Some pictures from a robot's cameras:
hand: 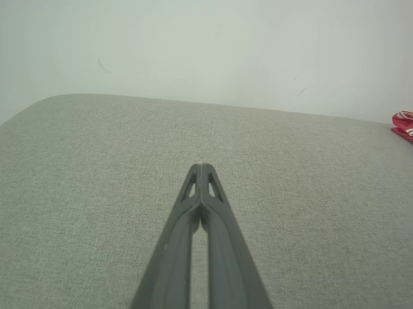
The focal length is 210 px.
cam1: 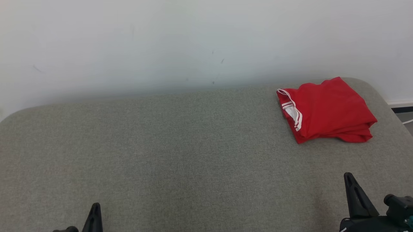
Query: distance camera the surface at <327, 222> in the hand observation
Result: Depth: 22.6 cm.
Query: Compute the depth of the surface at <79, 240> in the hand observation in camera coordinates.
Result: I'd say 18.2 cm.
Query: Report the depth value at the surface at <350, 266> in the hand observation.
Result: About 19.6 cm from the camera.
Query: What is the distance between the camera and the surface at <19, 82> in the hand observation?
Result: Approximately 55.8 cm.
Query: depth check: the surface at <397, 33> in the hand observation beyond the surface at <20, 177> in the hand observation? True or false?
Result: True
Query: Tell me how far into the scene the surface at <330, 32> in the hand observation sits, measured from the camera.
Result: 51.7 cm.
